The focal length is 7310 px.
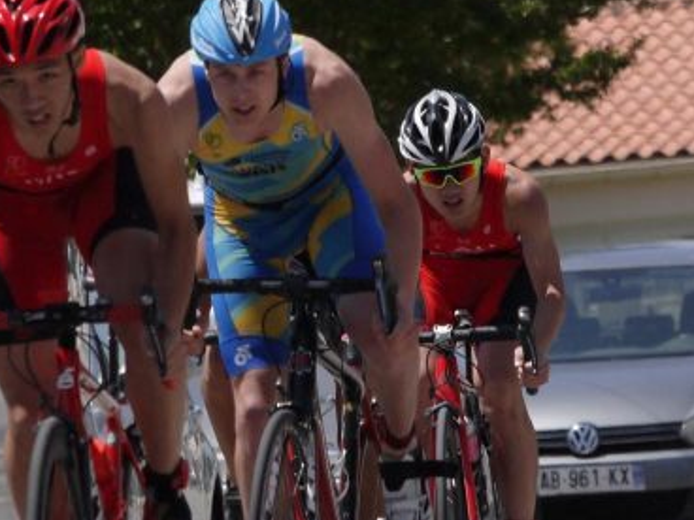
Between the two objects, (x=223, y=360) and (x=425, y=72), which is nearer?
(x=223, y=360)

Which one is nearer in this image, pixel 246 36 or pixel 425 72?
pixel 246 36

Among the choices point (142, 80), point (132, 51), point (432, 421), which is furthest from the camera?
point (132, 51)

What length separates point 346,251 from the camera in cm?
1973

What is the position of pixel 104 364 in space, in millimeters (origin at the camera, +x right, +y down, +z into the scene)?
(-606, 262, 18264)

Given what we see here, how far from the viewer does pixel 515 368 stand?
2367 cm

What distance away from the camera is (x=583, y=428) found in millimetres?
36062

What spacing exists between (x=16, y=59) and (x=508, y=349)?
6.98 m

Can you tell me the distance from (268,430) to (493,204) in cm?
660

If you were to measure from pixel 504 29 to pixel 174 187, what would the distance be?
36088 mm

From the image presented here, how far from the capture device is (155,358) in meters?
17.6

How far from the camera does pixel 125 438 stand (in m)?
17.9

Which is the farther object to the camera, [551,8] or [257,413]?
[551,8]

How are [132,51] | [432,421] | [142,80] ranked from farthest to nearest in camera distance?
[132,51]
[432,421]
[142,80]

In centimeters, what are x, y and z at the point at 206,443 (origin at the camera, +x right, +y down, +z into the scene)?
(-53, 69, 2739)

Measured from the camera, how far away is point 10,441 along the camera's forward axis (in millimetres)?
17482

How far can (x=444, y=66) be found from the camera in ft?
176

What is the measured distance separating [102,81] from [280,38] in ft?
3.49

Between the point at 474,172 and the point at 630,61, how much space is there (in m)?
36.4

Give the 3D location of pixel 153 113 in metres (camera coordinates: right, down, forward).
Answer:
(-0.47, -0.35, 17.69)

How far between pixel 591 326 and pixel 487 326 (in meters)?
15.8

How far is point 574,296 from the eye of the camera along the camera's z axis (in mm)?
39595

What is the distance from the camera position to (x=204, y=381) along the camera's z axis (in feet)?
65.8
